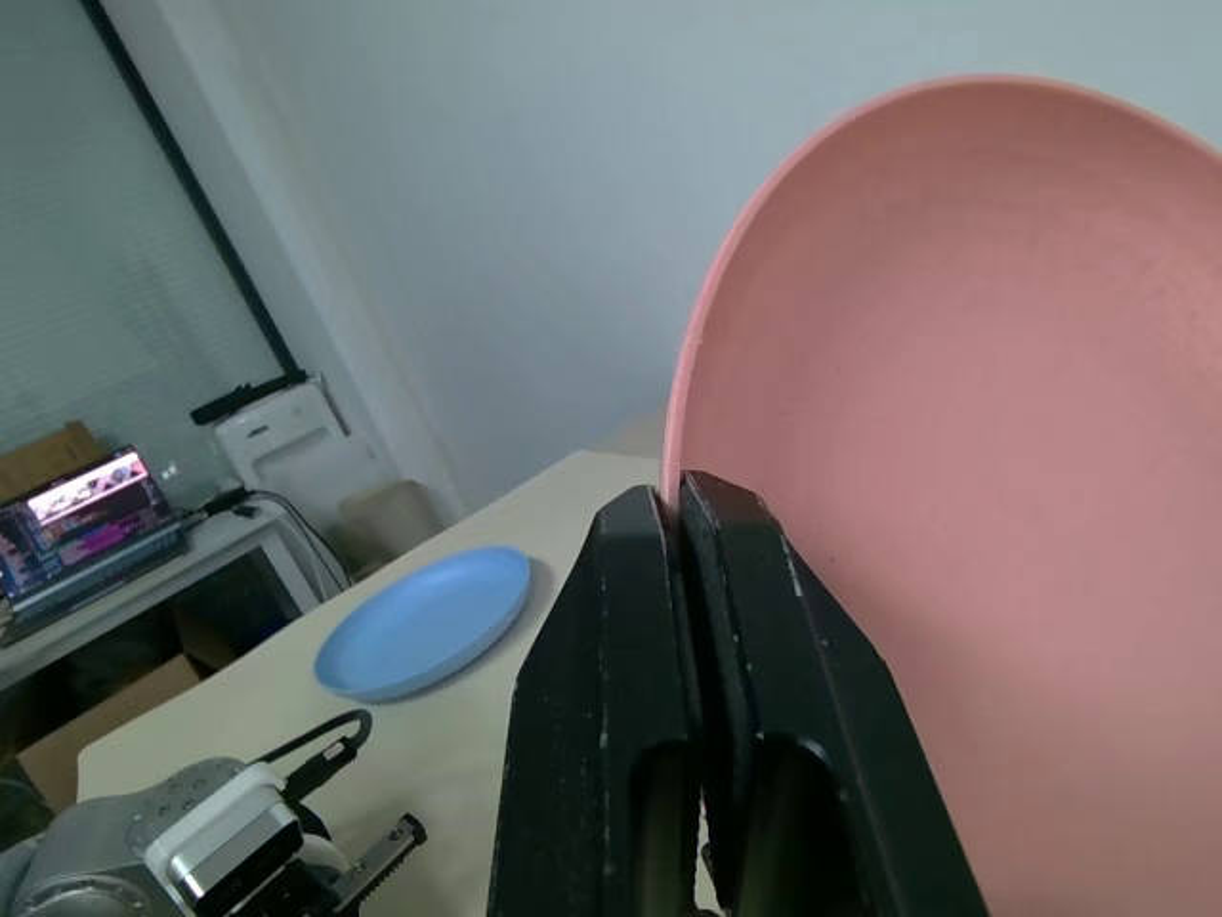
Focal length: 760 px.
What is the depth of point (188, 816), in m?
0.256
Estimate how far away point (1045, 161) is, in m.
0.142
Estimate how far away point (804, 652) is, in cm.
6.5
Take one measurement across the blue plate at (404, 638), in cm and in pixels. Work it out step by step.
Physical size ≈ 19.3 cm
Edge pixels: (323, 684), (530, 569)
Size in pixels = sqrt((530 - 323)^2 + (684 - 569)^2) = 237 px
